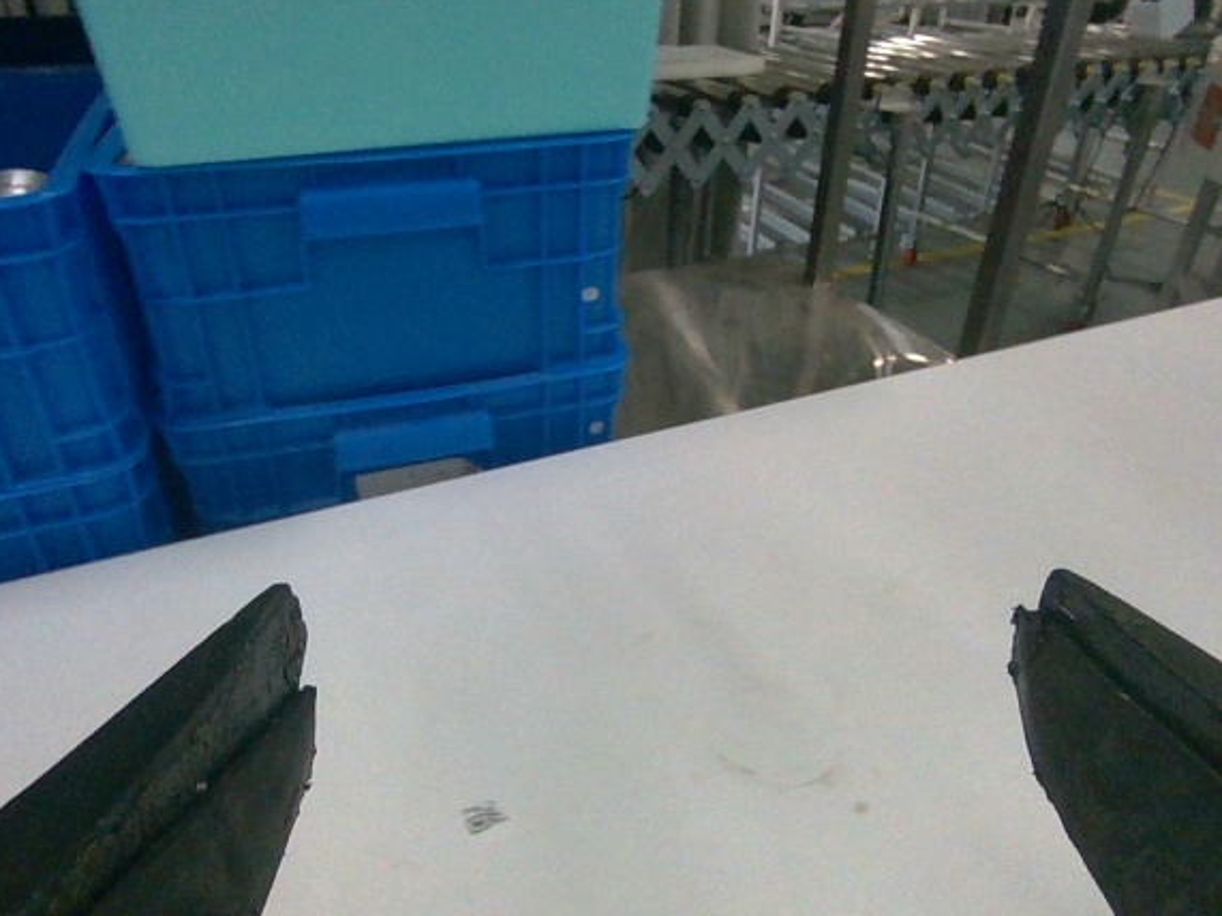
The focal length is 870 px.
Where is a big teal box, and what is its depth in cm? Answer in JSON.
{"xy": [242, 50], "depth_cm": 43.6}
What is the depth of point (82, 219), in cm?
44.0
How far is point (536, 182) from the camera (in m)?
0.531
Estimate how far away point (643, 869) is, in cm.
33.6
